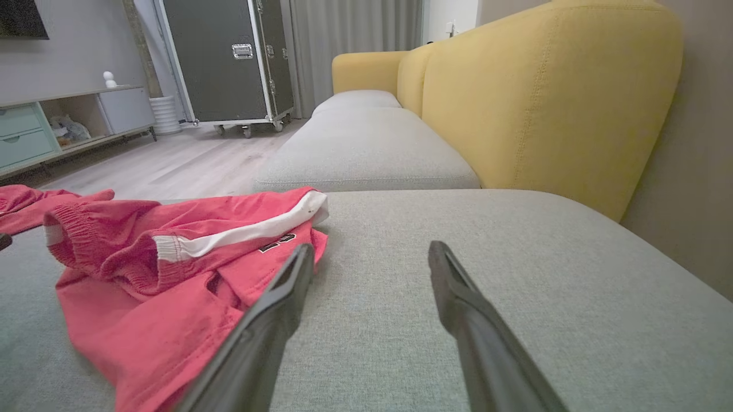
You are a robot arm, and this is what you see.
the surface at (290, 92) distance from lens (cm) = 317
the surface at (393, 67) distance to camera (cm) = 252
the surface at (614, 138) distance from lens (cm) = 54
the surface at (301, 217) distance from viewpoint (cm) = 28
farthest of the surface at (183, 180) and the surface at (445, 394) = surface at (183, 180)
distance camera to the surface at (415, 281) (cm) = 26
